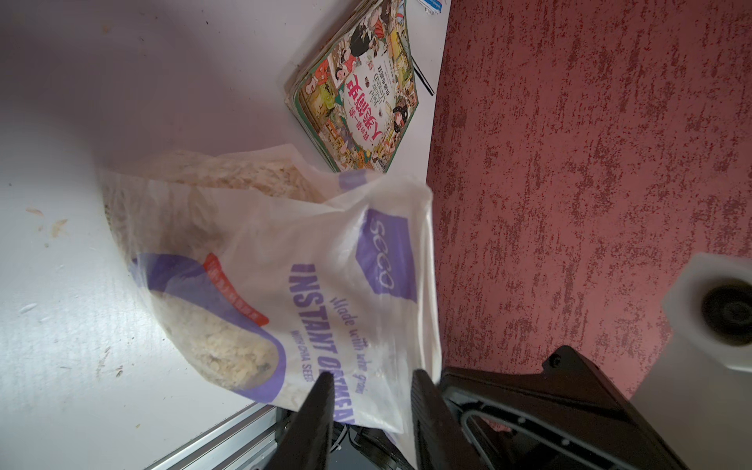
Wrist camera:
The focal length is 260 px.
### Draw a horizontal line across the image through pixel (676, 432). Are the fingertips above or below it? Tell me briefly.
In the image, the fingertips are above pixel (676, 432).

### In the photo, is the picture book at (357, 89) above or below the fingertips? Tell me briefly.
The picture book at (357, 89) appears above the fingertips in the photo.

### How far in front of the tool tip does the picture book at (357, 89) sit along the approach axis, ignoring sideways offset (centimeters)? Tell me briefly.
It's 30.2 cm.

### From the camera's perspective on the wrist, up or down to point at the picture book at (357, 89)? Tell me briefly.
Direction: up.

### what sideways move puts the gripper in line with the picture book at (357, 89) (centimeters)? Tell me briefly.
Approximately 1.9 cm left.

